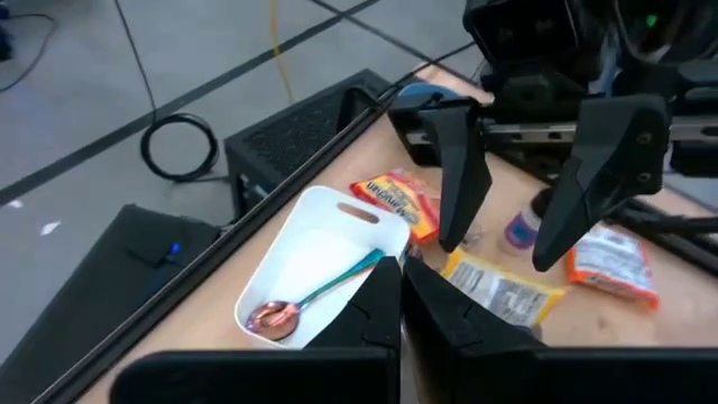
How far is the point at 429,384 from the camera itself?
7.5 cm

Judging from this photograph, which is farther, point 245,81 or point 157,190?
point 245,81

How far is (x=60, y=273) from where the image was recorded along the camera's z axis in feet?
4.046

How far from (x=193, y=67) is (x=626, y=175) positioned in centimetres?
229.2

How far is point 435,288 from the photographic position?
8.2 cm

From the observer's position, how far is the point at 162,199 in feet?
4.897

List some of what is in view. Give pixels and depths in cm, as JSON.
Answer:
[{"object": "spoon", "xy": [320, 293], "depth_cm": 44.7}, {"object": "white tray", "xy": [320, 242], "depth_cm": 49.0}, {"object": "bowl", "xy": [269, 320], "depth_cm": 39.3}]

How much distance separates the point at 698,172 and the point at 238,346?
408mm

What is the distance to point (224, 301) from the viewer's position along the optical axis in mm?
422

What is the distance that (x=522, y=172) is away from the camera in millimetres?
673

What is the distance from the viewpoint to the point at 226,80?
2.033m

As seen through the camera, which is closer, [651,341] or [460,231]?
[460,231]

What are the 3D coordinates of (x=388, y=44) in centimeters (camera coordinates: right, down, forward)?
(19.4, -117.4, 263.4)

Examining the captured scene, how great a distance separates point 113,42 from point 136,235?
179.2 cm

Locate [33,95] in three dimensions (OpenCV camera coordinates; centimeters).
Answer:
(-154.3, -51.5, 168.7)

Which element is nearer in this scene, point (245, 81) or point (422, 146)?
point (422, 146)

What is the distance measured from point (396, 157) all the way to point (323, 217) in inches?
8.12

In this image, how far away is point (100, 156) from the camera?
1560 millimetres
